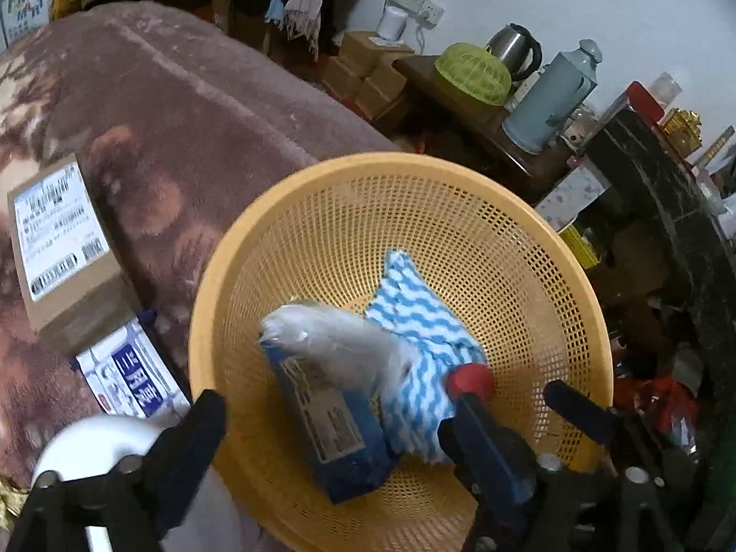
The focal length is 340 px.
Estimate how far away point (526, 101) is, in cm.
62.4
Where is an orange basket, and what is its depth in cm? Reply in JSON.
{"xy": [319, 234], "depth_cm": 24.0}
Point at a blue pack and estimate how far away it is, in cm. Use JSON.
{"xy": [349, 456], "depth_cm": 18.8}
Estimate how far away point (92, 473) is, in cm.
9.3
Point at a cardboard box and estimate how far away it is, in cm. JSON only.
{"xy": [361, 50], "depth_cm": 103.5}
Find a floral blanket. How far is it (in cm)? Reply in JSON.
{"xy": [180, 124], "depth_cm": 31.7}
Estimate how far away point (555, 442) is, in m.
0.196
